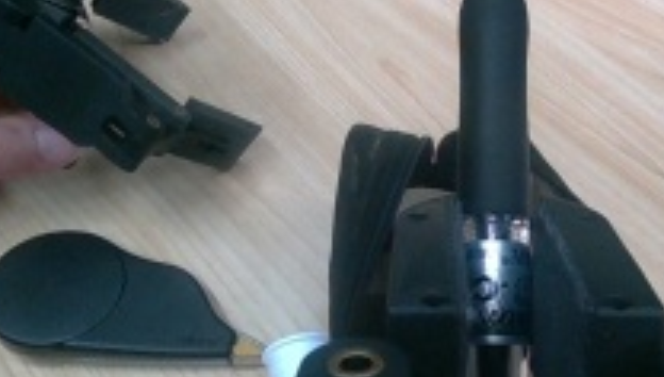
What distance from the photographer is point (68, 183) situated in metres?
0.308

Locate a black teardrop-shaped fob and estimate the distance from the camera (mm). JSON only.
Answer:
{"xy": [103, 301], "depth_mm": 253}

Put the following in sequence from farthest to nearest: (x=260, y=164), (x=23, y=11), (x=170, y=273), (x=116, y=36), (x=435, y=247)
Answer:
(x=116, y=36)
(x=260, y=164)
(x=170, y=273)
(x=23, y=11)
(x=435, y=247)

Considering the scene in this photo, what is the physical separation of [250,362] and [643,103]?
23.7 centimetres

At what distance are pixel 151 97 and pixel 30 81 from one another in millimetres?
38

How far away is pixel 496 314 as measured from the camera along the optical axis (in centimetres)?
9.9

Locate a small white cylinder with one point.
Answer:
(292, 359)

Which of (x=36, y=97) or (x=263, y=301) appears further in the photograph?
(x=263, y=301)

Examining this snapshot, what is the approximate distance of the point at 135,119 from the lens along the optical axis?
0.807ft

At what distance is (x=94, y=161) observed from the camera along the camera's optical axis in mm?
316

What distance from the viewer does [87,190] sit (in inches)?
12.04

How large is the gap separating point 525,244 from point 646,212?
222 mm

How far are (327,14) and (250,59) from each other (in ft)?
0.177

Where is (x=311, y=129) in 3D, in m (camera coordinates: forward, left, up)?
(0.330, 0.008, 0.027)

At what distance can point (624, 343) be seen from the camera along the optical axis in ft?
0.236

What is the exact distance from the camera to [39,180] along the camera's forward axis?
1.015 feet

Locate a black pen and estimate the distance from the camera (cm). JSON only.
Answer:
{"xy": [493, 49], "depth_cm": 11.7}

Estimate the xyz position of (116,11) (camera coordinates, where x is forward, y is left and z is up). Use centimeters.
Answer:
(34.5, 9.9, 8.2)

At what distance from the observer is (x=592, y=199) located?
302mm

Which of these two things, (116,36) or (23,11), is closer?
(23,11)
